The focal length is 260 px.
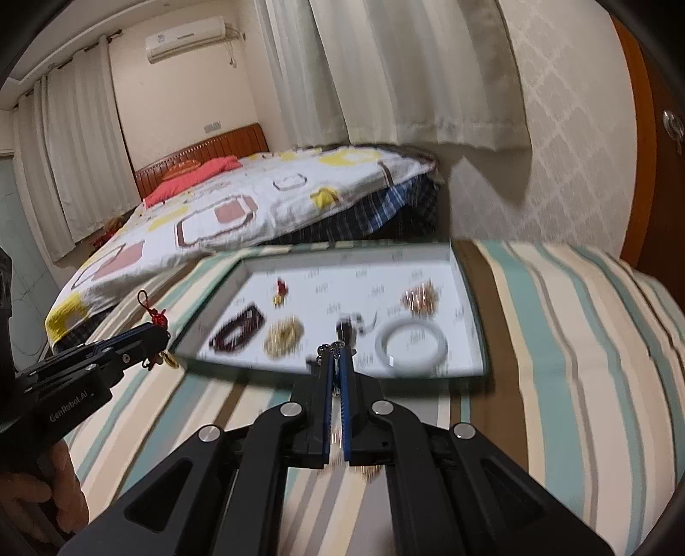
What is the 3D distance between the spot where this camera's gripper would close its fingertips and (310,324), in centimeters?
17.2

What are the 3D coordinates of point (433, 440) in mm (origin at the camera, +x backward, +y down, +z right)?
(-67, 45, 30)

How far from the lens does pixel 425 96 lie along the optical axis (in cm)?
63.7

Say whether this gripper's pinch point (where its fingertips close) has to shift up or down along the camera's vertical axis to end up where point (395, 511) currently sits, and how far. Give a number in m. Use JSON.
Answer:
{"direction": "down", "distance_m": 0.017}

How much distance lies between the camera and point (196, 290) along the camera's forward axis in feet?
1.396

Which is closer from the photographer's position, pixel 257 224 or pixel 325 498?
pixel 325 498

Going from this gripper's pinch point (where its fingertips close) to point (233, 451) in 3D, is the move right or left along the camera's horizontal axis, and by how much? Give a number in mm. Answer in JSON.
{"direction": "left", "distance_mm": 32}

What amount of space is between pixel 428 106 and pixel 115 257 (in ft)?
3.702

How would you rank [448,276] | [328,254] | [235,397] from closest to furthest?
1. [235,397]
2. [448,276]
3. [328,254]

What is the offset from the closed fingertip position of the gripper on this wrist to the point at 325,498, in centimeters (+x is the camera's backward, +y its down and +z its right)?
(-1.5, 11.0, -0.7)

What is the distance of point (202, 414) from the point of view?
0.220m

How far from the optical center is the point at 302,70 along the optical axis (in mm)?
960

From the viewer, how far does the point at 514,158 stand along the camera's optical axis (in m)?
0.556

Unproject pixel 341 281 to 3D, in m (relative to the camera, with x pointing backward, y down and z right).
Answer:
(-0.353, -0.016, 0.010)

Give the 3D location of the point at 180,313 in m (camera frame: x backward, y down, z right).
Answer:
(-0.373, 0.034, -0.250)

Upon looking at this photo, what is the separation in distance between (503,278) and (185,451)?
13.56 inches

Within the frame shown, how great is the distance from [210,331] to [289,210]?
485mm

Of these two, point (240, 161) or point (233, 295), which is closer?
point (233, 295)

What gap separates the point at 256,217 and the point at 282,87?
3.964 feet

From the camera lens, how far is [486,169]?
2.175ft

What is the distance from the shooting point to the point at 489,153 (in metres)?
0.619

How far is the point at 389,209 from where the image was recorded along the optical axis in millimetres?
783

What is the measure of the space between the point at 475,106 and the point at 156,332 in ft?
2.638

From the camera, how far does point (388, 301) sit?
0.301 m

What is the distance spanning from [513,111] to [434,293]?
0.616 m

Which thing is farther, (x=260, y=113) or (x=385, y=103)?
(x=260, y=113)

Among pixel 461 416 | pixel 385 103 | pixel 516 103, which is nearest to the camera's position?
pixel 461 416
